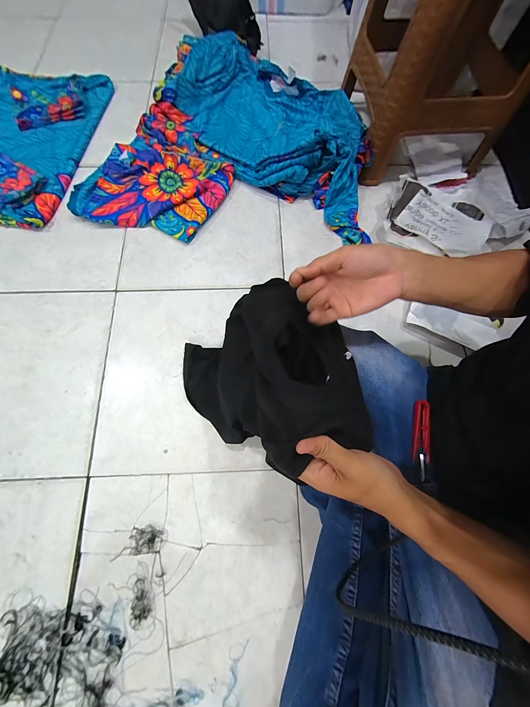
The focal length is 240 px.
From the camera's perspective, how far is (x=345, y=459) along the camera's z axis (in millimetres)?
234

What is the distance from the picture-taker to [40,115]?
68.7cm

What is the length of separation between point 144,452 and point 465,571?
0.492 m

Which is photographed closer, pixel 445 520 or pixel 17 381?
pixel 445 520

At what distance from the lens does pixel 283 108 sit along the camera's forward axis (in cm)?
66.2

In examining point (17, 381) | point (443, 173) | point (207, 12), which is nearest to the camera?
point (17, 381)

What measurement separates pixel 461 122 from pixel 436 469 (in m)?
0.769

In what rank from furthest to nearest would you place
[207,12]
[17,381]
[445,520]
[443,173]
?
[207,12] → [443,173] → [17,381] → [445,520]

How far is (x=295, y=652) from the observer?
0.272 metres

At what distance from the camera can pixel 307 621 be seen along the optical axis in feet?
0.929

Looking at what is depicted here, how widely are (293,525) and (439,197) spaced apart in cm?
84.7

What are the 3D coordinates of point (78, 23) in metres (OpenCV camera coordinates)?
(-0.688, -1.219, 0.888)

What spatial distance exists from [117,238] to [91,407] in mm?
415

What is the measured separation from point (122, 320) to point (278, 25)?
47.50 inches

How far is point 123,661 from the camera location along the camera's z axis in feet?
1.259

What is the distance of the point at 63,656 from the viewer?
384 millimetres

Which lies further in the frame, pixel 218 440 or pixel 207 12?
pixel 207 12

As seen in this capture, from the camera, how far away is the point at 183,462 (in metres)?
0.471

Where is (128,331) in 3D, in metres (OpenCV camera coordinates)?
(-0.305, -0.050, 0.538)

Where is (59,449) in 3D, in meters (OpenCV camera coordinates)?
(-0.401, 0.187, 0.468)

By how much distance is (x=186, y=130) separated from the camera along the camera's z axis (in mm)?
645

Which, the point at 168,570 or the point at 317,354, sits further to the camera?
the point at 168,570

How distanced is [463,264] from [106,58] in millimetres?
1539
